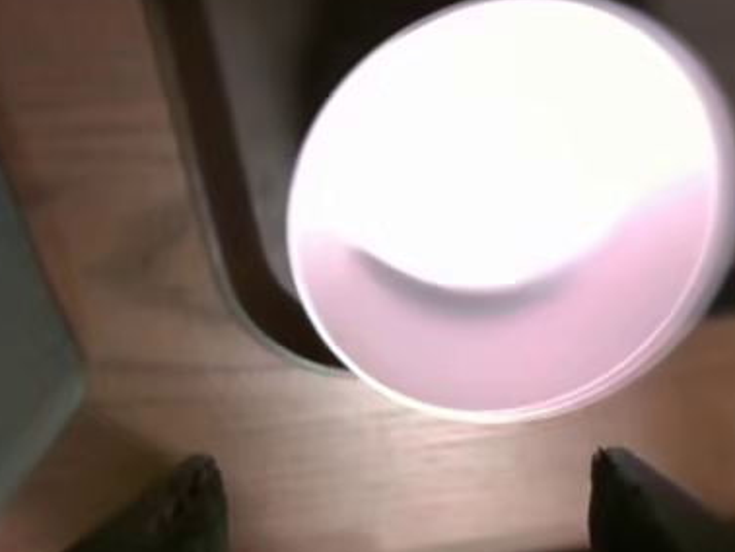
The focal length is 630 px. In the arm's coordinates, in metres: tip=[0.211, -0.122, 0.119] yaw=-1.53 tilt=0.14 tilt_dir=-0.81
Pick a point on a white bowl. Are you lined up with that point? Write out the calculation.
White bowl: pixel (518, 203)
Where the gripper would land: (356, 238)
Error right in the picture ≈ 0.052 m
Error up in the picture ≈ 0.010 m
Picture right, in the arm's axes = (cos(yaw), sin(yaw)) = (cos(-1.53), sin(-1.53)) = (0.041, -0.999)
Picture up, in the arm's axes = (-sin(yaw), cos(yaw)) = (0.999, 0.041)
Move = error right × picture right + error up × picture up = 0.052 × (0.041, -0.999) + 0.010 × (0.999, 0.041) = (0.012, -0.052) m
Goal = tip + move = (0.211, -0.122) + (0.012, -0.052) = (0.223, -0.174) m
Distance to move = √(0.012² + (-0.052)²) = 0.053 m
Lined up (within 0.02 m)? 0.053 ≥ 0.02, so no
